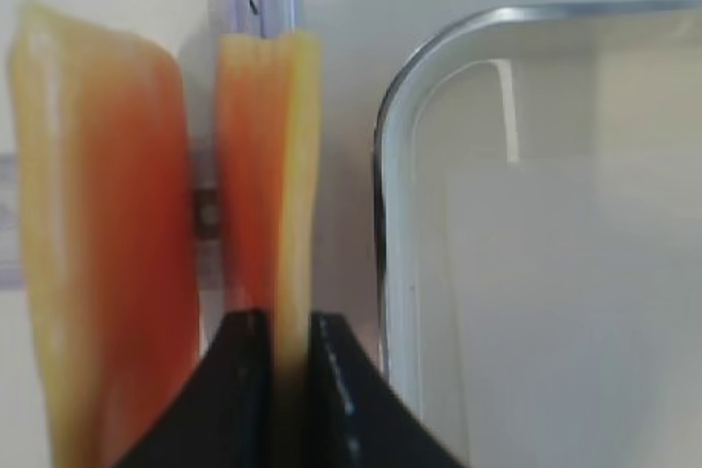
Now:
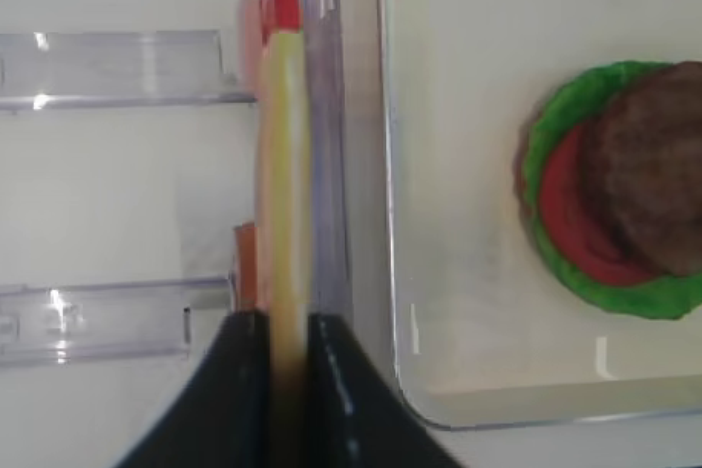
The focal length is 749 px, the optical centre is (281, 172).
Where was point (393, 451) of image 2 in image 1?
on the gripper
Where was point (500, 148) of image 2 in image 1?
out of view
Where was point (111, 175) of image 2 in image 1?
out of view
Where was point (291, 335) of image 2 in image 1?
moved
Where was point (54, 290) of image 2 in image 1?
out of view
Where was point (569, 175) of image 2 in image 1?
out of view
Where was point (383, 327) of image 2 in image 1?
out of view
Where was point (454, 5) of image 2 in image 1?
out of view
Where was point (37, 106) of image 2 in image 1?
out of view
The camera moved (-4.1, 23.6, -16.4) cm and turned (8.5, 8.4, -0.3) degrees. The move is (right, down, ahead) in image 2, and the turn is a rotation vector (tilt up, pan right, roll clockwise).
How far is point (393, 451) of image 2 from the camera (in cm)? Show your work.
Match in image 1: it moves with the camera, so can't triangulate
Depth by eye: about 7.8 cm
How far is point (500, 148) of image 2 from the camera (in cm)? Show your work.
Match in image 1: out of view, so can't triangulate
Depth by eye: about 36.1 cm
